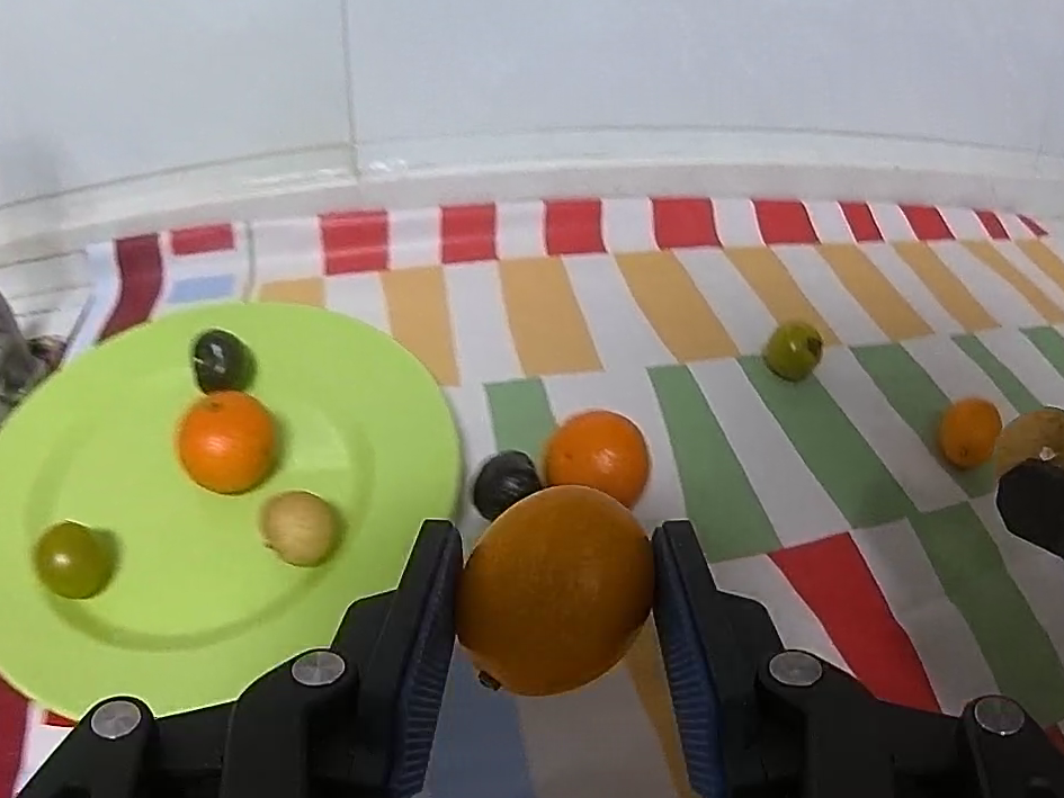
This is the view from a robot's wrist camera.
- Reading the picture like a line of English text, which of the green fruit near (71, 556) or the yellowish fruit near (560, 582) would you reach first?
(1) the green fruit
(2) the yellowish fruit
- 1
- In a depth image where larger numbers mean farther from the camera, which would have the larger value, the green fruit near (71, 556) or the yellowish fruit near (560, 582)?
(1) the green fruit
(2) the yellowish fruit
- 1
